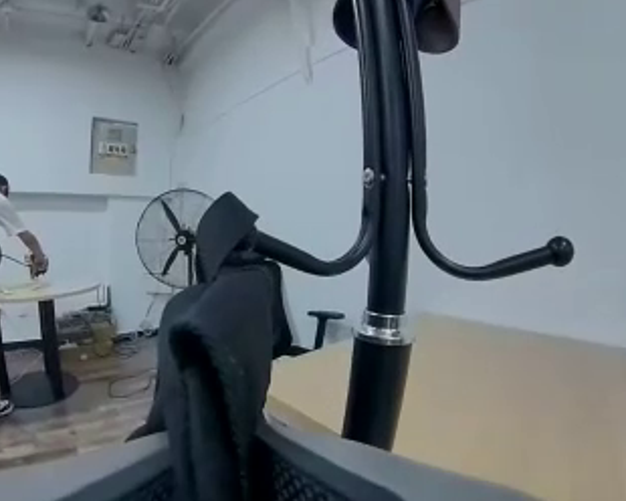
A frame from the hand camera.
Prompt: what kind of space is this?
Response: It's an indoor room with white walls and a wood-look floor, like an office or workshop.

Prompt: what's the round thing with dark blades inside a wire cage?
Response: It's a large electric fan.

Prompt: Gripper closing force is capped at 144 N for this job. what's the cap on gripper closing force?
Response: The closing force is capped at 144 N.

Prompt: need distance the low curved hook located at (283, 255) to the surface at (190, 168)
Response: Roughly 9.2 feet

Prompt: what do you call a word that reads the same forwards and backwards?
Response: a palindrome

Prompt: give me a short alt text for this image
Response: A black coat stand with dark fabric hanging from one hook in a white-walled room.

